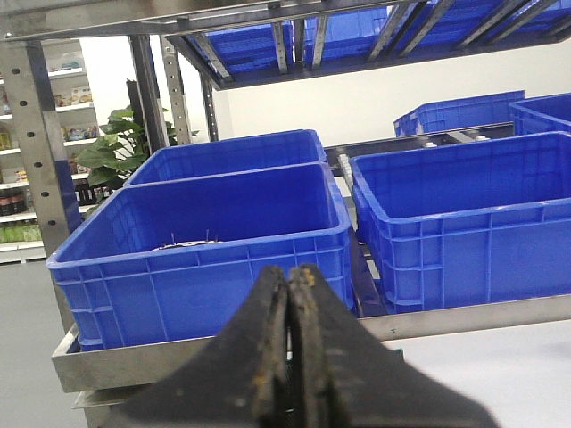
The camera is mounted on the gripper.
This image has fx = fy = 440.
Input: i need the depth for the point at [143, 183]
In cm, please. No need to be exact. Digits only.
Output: 95
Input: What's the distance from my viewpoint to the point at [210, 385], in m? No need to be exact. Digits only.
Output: 0.06
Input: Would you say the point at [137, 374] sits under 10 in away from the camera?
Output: nope
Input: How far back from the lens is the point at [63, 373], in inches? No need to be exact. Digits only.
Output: 25
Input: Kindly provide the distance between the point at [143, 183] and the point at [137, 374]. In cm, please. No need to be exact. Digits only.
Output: 43
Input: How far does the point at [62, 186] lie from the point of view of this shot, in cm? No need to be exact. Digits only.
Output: 72
